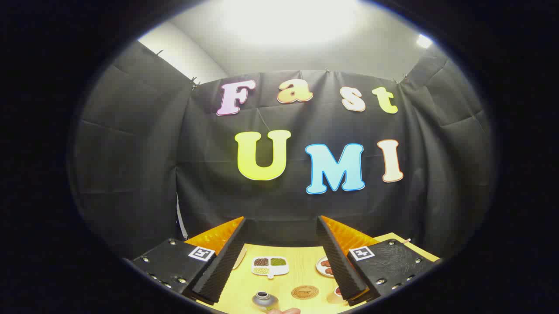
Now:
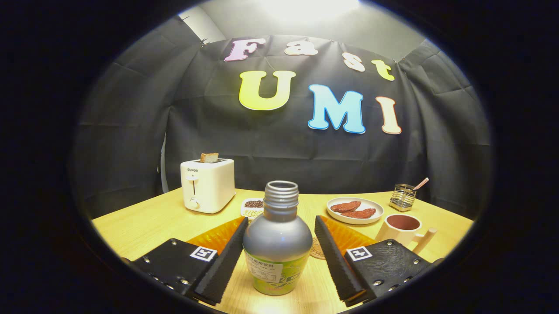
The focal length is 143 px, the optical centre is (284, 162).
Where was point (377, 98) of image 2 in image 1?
[379, 144]
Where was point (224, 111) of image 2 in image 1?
[227, 179]
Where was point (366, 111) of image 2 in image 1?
[366, 163]
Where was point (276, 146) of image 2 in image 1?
[278, 211]
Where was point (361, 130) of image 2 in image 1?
[361, 186]
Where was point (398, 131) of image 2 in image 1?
[400, 177]
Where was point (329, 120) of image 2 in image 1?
[327, 183]
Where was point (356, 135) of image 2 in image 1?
[355, 192]
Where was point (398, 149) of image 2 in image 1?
[398, 195]
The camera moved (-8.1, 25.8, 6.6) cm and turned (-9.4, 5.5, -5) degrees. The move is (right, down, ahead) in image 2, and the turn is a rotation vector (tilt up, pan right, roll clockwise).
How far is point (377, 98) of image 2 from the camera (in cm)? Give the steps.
Match in image 1: (379, 144)
Lens distortion: too large to triangulate
Estimated depth ≈ 65.9 cm
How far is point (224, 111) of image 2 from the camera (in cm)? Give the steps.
Match in image 1: (227, 179)
Lens distortion: too large to triangulate
Estimated depth ≈ 66.0 cm
